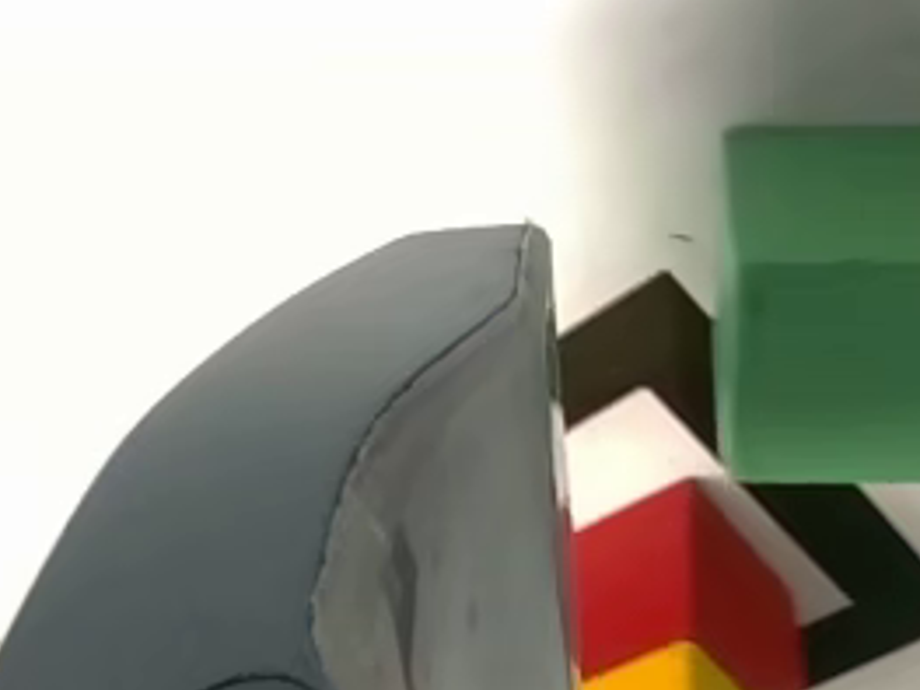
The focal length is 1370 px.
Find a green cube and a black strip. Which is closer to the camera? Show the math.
Green cube: at (872, 267), depth ≈ 18.4 cm
Black strip: at (648, 345), depth ≈ 24.3 cm
Depths: 18.4 < 24.3
Answer: green cube
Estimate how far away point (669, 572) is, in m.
0.25
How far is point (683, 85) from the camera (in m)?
0.21
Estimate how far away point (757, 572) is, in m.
0.27
